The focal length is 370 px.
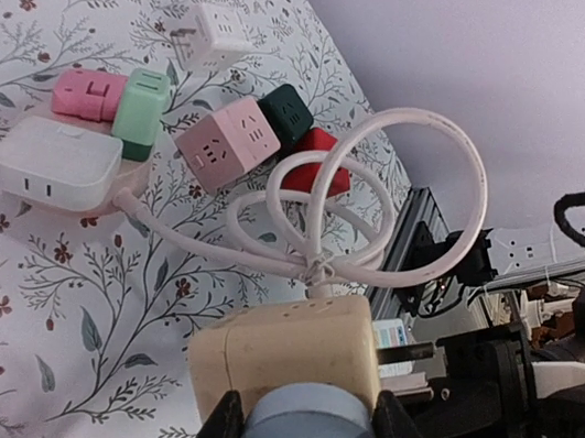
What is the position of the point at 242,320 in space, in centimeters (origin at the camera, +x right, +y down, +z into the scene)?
(-1.5, 3.0, 10.6)

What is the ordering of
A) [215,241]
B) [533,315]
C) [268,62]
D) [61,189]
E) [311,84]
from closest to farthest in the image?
[61,189], [215,241], [268,62], [311,84], [533,315]

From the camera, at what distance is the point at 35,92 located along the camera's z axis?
23.5 centimetres

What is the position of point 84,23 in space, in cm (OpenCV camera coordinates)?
(-19.1, -17.7, 27.6)

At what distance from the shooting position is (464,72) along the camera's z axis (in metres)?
0.607

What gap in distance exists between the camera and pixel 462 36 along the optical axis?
1.875ft

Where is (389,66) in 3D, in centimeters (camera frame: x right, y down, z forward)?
(18.3, -29.2, 66.2)

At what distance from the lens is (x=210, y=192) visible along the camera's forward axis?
1.115 feet

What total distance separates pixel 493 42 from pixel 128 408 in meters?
0.729

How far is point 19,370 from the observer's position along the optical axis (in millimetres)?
186

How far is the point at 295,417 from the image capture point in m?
0.075

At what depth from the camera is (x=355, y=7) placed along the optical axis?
625 millimetres

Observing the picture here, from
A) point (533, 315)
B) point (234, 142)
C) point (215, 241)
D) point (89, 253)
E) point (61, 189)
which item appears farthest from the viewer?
point (533, 315)

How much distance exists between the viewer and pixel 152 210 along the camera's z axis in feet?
0.970

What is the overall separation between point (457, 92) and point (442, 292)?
1.221 feet

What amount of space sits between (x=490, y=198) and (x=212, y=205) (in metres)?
0.634

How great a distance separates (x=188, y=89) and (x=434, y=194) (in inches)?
24.26

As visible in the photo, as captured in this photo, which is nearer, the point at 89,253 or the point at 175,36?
the point at 89,253

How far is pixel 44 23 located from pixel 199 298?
278 mm

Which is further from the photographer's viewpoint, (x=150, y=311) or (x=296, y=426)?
(x=150, y=311)

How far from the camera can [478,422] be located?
137 millimetres

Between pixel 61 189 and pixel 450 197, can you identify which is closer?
pixel 61 189

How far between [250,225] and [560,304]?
1.346 meters
